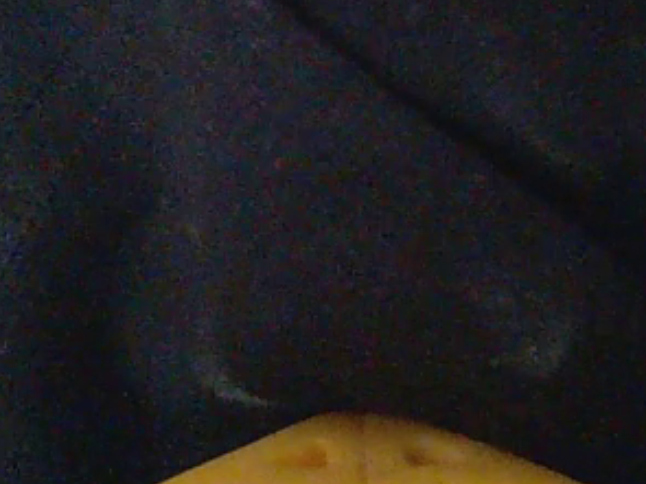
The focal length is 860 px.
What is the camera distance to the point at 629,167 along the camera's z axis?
7.0 centimetres

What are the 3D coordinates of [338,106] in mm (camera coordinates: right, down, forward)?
(1, -13, 80)

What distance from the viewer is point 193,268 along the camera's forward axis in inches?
3.82

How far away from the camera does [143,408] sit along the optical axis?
0.112 metres

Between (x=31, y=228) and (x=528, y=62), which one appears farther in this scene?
(x=31, y=228)

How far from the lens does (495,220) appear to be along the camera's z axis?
7.6cm

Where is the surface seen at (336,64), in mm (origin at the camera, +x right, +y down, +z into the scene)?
(1, -17, 80)

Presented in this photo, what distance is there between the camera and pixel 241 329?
9.4cm

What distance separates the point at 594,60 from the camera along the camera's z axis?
67 millimetres

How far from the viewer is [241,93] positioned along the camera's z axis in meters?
0.086

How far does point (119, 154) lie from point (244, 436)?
35 mm

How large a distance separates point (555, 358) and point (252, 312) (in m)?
0.031

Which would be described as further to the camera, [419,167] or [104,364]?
[104,364]

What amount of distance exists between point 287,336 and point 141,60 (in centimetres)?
3.4

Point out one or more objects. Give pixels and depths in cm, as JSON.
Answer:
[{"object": "cloth", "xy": [386, 49], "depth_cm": 7.6}]

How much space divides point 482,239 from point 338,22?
24mm

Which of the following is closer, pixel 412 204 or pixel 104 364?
pixel 412 204

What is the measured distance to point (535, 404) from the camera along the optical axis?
8.3 centimetres
